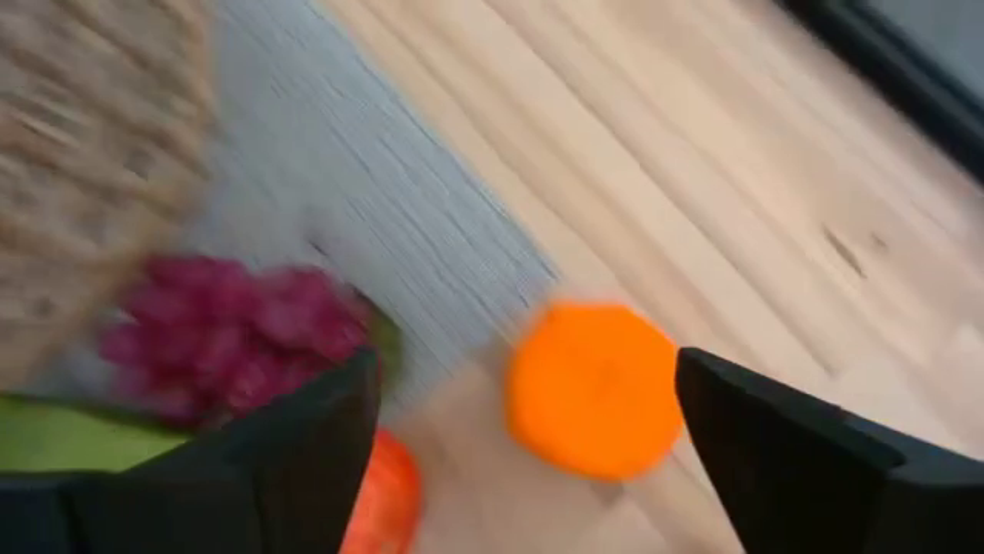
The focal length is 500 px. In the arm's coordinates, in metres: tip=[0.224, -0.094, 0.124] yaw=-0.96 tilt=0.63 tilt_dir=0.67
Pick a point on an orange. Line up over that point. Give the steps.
Orange: at (594, 390)
Where the gripper would land: (525, 387)
Error right in the image ≈ 0.027 m
Error up in the image ≈ 0.000 m
Image right, in the arm's axes = (cos(yaw), sin(yaw)) = (cos(-0.96), sin(-0.96)) = (0.574, -0.819)
Image up, in the arm's axes = (-sin(yaw), cos(yaw)) = (0.819, 0.574)
Move = error right * image right + error up * image up = 0.027 * (0.574, -0.819) + 0.000 * (0.819, 0.574) = (0.015, -0.022) m
Target = tip + move = (0.224, -0.094) + (0.015, -0.022) = (0.239, -0.116) m
Length of the move = sqrt(0.015^2 + (-0.022)^2) = 0.027 m
Lined up already (within 0.02 m)? 0.027 >= 0.02, so no
